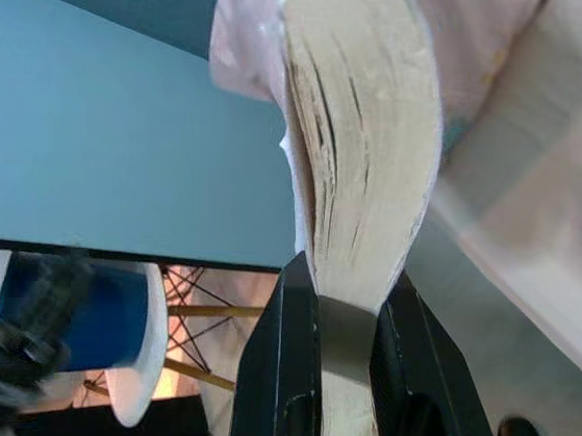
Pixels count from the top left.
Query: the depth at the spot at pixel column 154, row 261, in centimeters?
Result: roughly 89.4 cm
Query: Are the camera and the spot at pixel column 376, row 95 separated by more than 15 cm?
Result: no
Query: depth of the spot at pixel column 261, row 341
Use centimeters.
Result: roughly 7.1 cm
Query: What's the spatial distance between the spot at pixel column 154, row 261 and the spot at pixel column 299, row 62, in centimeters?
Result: roughly 88.6 cm
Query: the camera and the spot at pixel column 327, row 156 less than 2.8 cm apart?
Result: no
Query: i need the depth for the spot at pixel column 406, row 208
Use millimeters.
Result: roughly 68 mm
